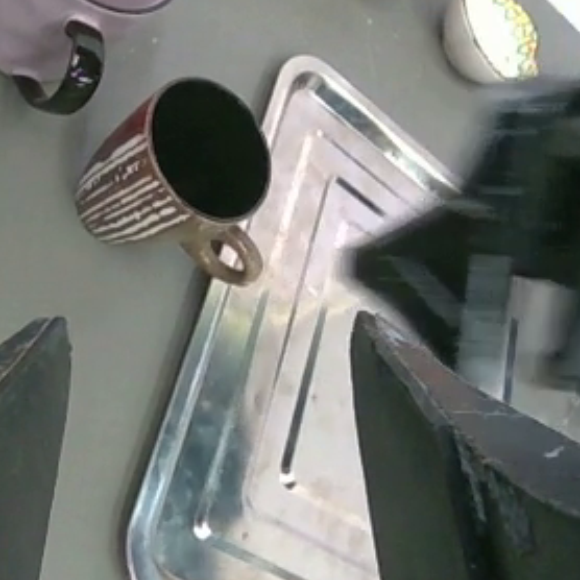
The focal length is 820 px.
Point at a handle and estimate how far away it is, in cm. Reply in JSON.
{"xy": [203, 247], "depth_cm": 38.4}
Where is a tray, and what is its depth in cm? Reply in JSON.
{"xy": [249, 539], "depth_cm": 41.5}
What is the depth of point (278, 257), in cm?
47.8
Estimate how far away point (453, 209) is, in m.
0.24
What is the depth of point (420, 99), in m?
0.61
